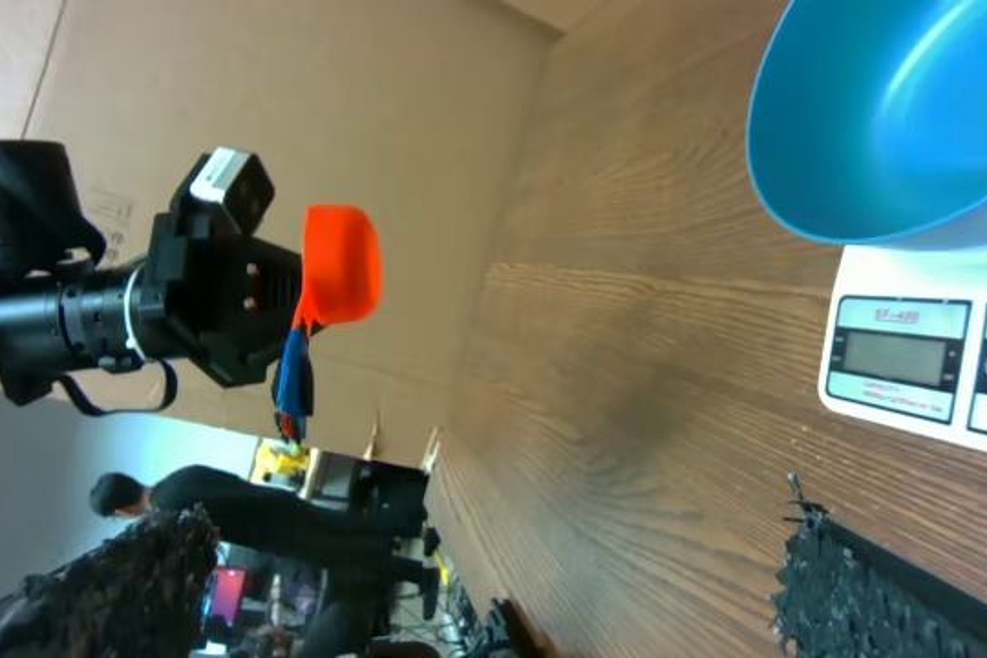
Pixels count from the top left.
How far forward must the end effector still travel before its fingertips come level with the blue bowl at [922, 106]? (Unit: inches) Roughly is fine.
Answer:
approx. 9 inches
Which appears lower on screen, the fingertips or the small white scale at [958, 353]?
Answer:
the fingertips
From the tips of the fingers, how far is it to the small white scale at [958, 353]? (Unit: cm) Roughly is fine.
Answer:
approx. 26 centimeters
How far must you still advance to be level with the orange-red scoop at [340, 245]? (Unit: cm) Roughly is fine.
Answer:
approx. 21 centimeters
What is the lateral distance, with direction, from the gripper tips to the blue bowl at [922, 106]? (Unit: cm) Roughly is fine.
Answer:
20 centimeters right
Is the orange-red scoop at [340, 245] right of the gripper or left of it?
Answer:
left
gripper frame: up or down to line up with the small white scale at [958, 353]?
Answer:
down
